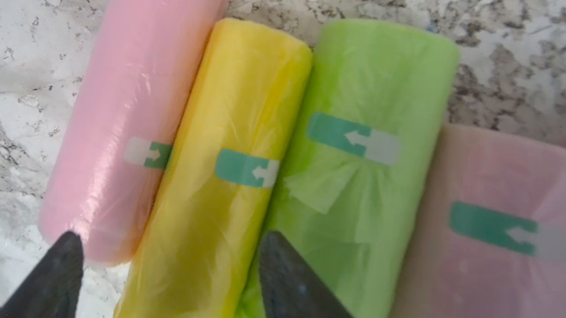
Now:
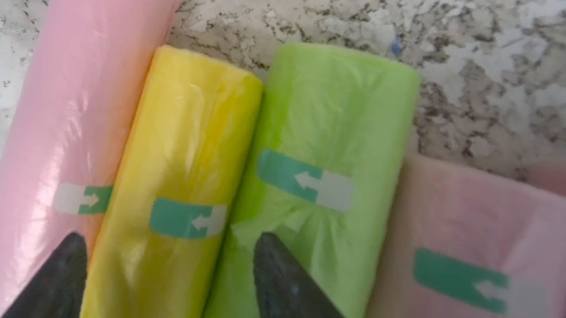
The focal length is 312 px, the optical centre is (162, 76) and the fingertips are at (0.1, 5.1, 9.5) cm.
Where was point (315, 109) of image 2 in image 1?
[364, 75]
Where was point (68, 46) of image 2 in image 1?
[139, 16]
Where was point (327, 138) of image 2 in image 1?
[376, 100]
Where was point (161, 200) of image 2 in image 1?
[226, 150]
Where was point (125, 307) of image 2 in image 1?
[190, 241]
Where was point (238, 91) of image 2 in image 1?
[295, 58]
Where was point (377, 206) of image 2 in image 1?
[419, 162]
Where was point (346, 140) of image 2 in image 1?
[393, 103]
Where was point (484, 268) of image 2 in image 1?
[515, 216]
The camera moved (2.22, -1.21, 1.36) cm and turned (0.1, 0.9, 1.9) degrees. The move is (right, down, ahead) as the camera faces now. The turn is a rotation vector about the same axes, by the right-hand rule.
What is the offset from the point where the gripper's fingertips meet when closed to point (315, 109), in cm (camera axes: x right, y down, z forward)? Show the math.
Match in image 1: (364, 75)
Lens distortion: small
Without the rotation = (364, 75) rotated by (-0.1, -0.9, -1.9) degrees = (357, 69)
Disparity in x = 357 - 315 = 42 px
Pixels from centre = 357 - 162 = 195 px
Depth = (focal length · move right - pixels from centre · move ahead) / disparity = (312 · 2.22 - 195 · 1.36) / 42 = (692.64 - 265.2) / 42 = 427.44 / 42 = 10.2 cm
Right of the camera = (x - centre x) · depth / focal length = (315 - 162) · 10.2 / 312 = 5.0 cm
Down from the camera = (y - centre y) · depth / focal length = (109 - 76) · 10.2 / 312 = 1.1 cm
Offset = (right, down, depth) - fingertips = (5.0, 1.1, 10.2) - (0.1, 5.1, 9.5) = (4.9, -4.0, 0.7) cm
Between the fingers? no
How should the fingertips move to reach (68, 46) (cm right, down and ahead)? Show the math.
Match in image 1: (139, 16)
Lens distortion: small
Without the rotation = (139, 16) rotated by (-0.1, -0.9, -1.9) degrees = (132, 17)
Disparity in x = 132 - 68 = 64 px
Pixels from centre = 132 - 162 = -30 px
Depth = (focal length · move right - pixels from centre · move ahead) / disparity = (312 · 2.22 - (-30) · 1.36) / 64 = (692.64 - (-40.8)) / 64 = 733.44 / 64 = 11.5 cm
Right of the camera = (x - centre x) · depth / focal length = (68 - 162) · 11.5 / 312 = -3.5 cm
Down from the camera = (y - centre y) · depth / focal length = (46 - 76) · 11.5 / 312 = -1.1 cm
Offset = (right, down, depth) - fingertips = (-3.5, -1.1, 11.5) - (0.1, 5.1, 9.5) = (-3.6, -6.2, 2.0) cm
Between the fingers? no
